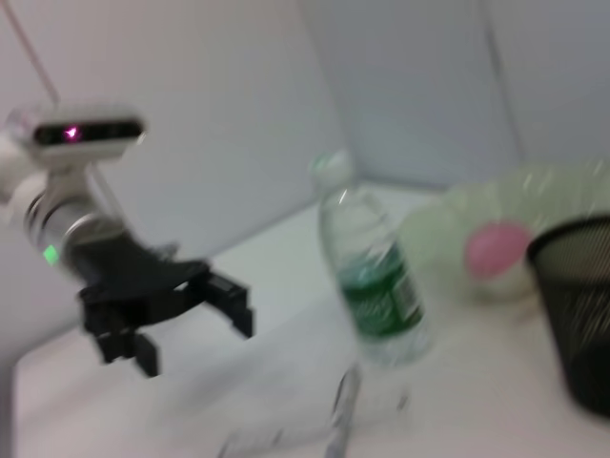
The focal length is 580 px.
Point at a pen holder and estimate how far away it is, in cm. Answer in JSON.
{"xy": [577, 305], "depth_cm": 31.0}
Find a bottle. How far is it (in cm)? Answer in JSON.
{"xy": [372, 277], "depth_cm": 43.4}
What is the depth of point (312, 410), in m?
0.452
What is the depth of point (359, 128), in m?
0.936
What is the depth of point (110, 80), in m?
0.795
